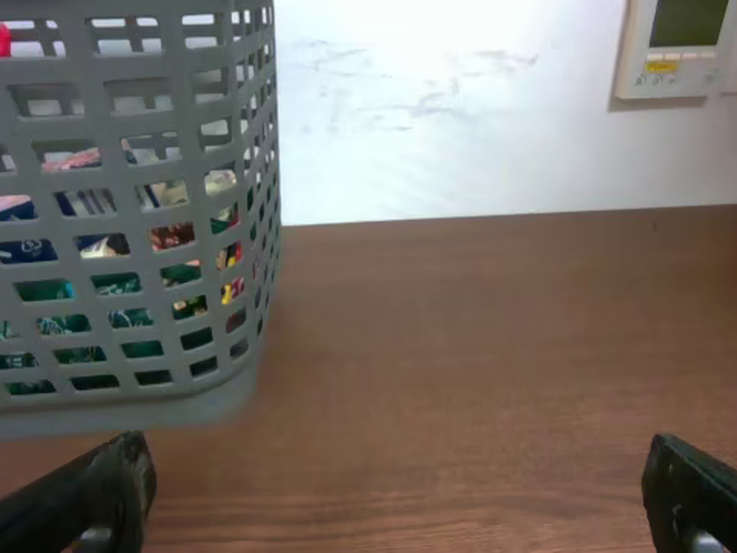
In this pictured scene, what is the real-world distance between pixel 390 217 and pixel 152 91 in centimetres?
42.1

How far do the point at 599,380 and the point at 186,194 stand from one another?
11.88 inches

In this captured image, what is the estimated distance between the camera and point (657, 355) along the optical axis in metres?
0.374

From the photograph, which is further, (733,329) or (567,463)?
(733,329)

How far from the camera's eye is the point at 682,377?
0.352m

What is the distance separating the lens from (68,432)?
331 millimetres

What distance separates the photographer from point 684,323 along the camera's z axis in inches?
16.06

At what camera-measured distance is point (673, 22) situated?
51.4 centimetres

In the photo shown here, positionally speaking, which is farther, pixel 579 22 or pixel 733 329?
pixel 579 22

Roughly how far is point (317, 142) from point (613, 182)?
37.1 centimetres

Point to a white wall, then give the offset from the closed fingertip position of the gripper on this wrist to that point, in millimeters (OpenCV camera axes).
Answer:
(449, 106), offset (86, -226, 463)

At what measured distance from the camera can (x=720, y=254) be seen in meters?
0.512

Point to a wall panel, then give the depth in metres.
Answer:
(688, 43), 0.525 metres

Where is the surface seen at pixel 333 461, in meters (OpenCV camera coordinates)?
(-0.021, 0.113, 0.306)

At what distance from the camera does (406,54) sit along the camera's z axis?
20.87 inches

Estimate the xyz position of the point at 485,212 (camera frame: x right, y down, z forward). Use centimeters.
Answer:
(15.0, -8.1, 62.5)

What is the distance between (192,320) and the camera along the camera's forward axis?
11.24 inches

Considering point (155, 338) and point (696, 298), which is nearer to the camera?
point (155, 338)

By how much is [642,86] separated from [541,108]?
4.61 inches
